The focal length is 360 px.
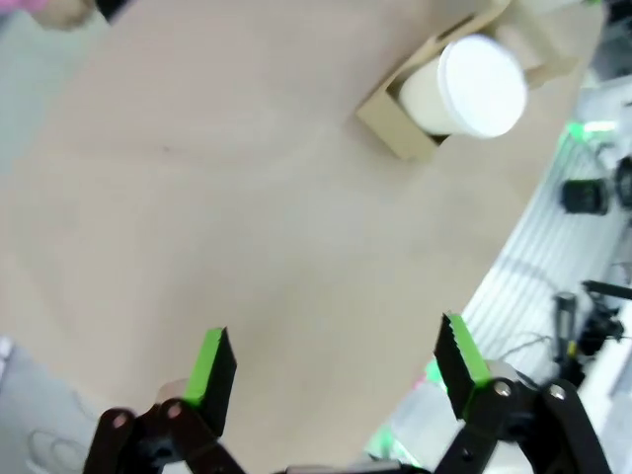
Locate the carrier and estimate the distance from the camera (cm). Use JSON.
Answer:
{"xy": [386, 118], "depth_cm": 36.9}

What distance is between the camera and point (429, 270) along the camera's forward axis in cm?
45.1

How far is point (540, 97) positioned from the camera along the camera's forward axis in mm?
476

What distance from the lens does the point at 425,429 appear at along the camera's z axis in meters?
0.531

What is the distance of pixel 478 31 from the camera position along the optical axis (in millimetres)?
263

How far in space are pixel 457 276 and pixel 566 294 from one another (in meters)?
0.449

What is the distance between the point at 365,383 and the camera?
445 mm

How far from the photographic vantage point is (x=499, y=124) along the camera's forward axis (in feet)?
0.877

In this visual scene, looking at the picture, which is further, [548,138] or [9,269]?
[548,138]

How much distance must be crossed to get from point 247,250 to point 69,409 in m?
1.438

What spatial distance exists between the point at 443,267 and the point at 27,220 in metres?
0.541

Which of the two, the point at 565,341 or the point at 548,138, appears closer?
the point at 548,138

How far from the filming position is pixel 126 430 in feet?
0.265

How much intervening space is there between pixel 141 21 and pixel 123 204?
9.10 inches

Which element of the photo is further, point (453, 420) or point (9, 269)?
point (453, 420)

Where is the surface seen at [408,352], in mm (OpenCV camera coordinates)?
(124, 147, 455)

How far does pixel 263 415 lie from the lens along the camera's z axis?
0.418m

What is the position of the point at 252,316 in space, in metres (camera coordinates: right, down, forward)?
(-0.074, 0.086, 0.407)
